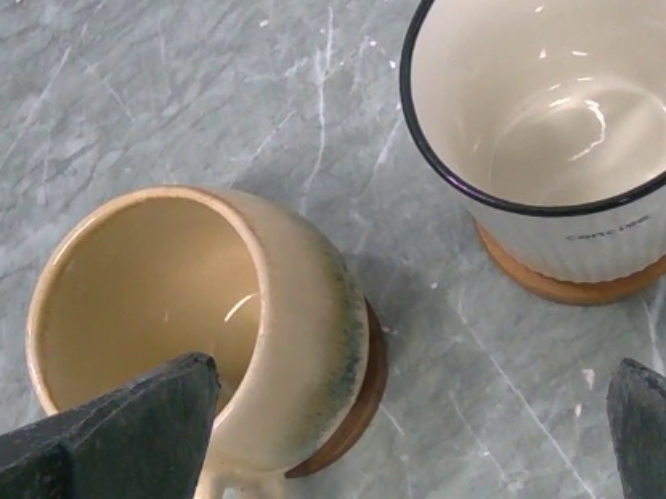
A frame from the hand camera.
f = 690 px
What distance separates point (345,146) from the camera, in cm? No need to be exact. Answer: 32
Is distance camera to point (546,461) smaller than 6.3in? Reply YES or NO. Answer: NO.
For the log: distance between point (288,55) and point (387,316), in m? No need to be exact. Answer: 0.14
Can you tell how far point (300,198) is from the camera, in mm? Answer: 317
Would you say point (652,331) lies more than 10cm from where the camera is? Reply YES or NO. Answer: YES.
